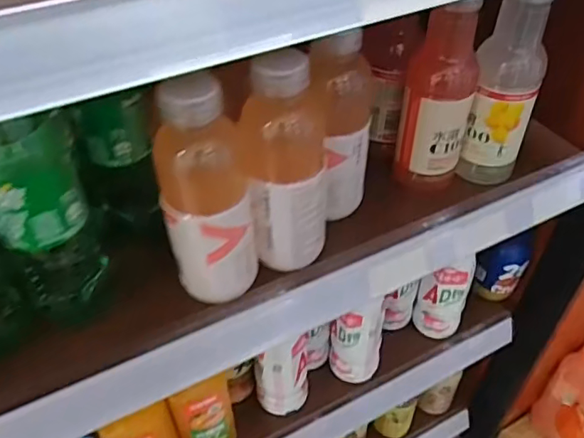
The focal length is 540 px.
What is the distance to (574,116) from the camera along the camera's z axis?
2.090 ft

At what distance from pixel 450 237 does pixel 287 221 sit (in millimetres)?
181

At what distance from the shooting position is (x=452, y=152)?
52.4cm

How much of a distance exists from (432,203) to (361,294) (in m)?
0.16

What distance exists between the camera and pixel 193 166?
1.187 feet

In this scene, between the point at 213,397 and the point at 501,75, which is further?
the point at 213,397

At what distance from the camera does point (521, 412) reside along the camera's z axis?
107.1 cm

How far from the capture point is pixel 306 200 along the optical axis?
1.387 ft

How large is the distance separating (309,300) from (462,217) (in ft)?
0.57

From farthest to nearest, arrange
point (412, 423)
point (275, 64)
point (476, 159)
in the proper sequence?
point (412, 423) → point (476, 159) → point (275, 64)

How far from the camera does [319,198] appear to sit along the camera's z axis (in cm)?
43.3

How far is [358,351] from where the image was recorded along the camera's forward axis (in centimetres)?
68.5

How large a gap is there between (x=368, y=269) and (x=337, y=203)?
66 millimetres

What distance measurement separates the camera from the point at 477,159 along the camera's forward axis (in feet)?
1.77

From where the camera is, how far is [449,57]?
0.47 meters

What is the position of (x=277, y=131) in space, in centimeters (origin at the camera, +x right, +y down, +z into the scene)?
(-1.1, -6.3, 38.9)

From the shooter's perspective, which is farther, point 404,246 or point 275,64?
point 404,246

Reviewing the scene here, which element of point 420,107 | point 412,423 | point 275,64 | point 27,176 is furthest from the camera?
point 412,423

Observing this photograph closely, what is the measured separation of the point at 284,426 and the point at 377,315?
206 mm

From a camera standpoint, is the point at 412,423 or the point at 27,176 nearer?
the point at 27,176

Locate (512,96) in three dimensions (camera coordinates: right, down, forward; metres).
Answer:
(0.200, -0.111, 0.489)

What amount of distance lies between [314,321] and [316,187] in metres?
0.13

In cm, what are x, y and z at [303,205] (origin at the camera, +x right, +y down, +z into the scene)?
(0.9, -1.0, 42.4)
